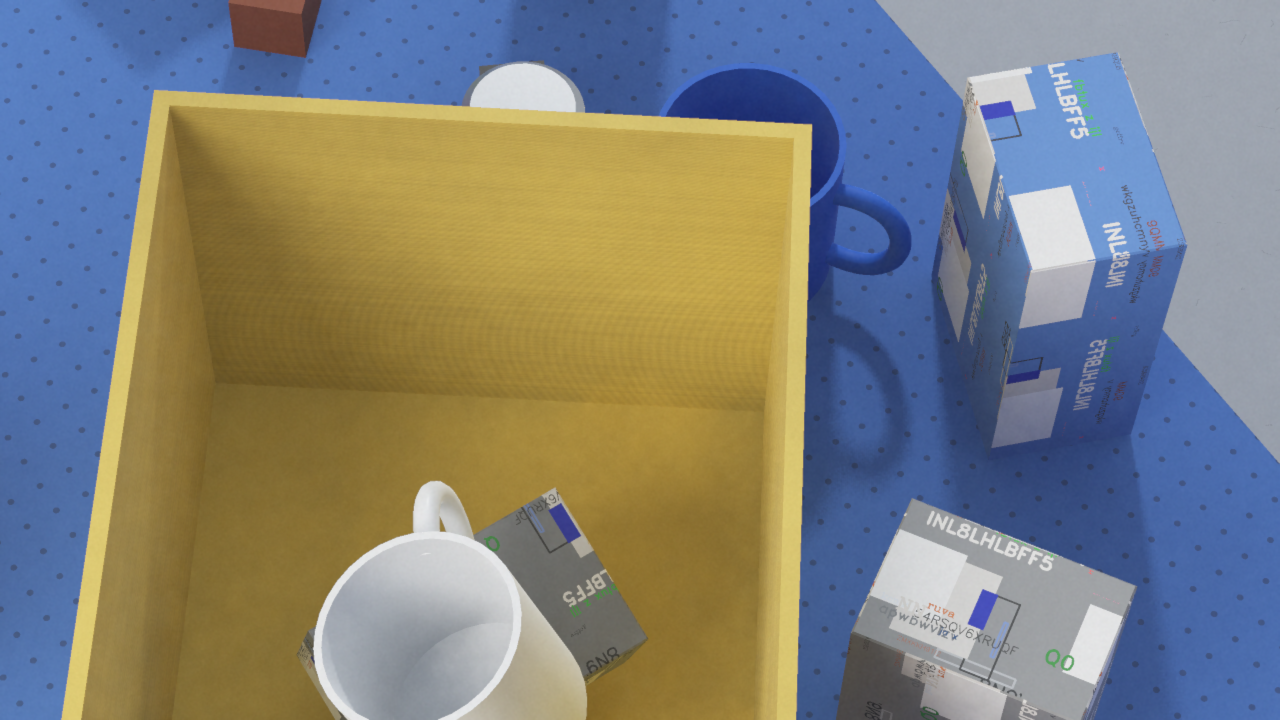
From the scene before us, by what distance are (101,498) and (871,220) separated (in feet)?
1.530

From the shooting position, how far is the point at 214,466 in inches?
59.41

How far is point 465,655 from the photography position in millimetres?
1348

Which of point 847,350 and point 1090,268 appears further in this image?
point 847,350

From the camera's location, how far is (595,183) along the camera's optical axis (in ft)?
4.519

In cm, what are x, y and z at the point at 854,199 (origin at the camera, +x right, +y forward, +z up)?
(9.4, 150.3, 7.1)

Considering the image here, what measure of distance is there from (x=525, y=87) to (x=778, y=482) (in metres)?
0.239

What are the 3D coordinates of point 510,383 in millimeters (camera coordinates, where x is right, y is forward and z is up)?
(-58, 1518, -10)

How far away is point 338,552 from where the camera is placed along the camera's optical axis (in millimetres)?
1489

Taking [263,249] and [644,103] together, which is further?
[644,103]

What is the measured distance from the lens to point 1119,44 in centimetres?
260.4

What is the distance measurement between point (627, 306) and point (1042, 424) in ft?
0.641

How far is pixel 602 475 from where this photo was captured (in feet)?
4.958

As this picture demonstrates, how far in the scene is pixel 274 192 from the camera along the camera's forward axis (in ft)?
4.575

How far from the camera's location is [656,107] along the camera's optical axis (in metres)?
1.617

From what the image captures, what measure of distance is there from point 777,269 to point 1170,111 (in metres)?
1.206

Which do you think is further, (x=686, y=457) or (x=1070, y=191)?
(x=686, y=457)
